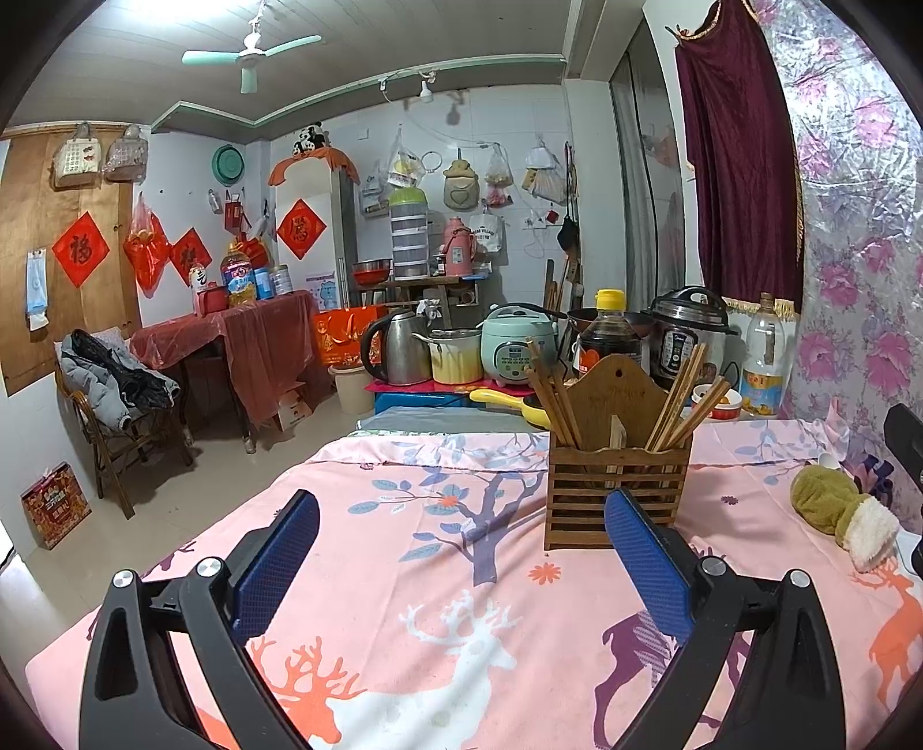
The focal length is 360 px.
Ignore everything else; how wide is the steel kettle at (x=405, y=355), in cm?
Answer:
About 20.8 cm across.
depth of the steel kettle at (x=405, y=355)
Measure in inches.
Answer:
I'd estimate 41.1 in.
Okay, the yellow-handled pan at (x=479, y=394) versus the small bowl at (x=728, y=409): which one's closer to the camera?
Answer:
The small bowl is closest.
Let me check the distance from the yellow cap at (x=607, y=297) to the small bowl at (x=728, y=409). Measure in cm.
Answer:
Roughly 44.3 cm in a straight line.
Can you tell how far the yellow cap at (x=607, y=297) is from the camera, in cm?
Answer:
Depth: 36.0 cm.
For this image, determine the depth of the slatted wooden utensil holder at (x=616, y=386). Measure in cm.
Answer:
It's about 35.1 cm away.
